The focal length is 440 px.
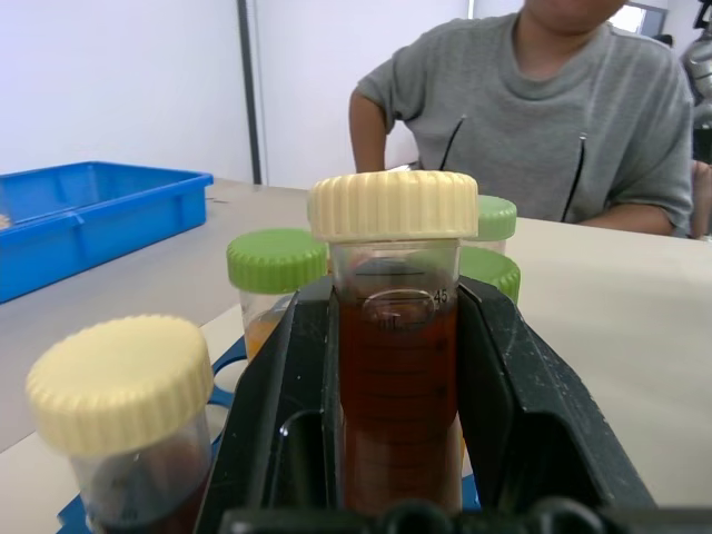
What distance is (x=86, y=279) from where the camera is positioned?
41.2 centimetres

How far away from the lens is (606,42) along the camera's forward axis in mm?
672

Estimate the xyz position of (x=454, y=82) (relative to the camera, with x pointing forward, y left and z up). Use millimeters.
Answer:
(766, -172, 326)

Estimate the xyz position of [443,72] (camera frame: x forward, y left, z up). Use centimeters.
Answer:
(77.4, -15.4, 34.7)

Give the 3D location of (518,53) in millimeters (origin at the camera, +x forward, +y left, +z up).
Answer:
(706, -264, 349)

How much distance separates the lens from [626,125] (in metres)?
0.677

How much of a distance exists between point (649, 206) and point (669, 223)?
1.59 inches

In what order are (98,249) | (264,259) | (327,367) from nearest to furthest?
1. (327,367)
2. (264,259)
3. (98,249)

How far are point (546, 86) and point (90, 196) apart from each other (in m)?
0.710

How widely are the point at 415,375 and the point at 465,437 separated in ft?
0.046

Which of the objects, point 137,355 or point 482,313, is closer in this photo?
point 482,313

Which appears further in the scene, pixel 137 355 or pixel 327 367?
pixel 137 355

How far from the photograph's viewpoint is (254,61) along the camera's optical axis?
122.4 centimetres

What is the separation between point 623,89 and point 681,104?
0.091 m

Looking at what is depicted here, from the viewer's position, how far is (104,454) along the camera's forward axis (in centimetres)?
9.3

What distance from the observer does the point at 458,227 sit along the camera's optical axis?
7.4 cm

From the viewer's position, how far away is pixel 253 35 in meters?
1.204

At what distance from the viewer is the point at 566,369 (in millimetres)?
64

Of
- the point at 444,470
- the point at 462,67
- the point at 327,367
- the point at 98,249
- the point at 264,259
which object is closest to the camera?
the point at 327,367

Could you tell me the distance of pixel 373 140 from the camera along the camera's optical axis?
85.0 centimetres

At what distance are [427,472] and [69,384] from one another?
0.254 ft

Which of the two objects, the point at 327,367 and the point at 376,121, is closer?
the point at 327,367

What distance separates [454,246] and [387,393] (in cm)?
3.0
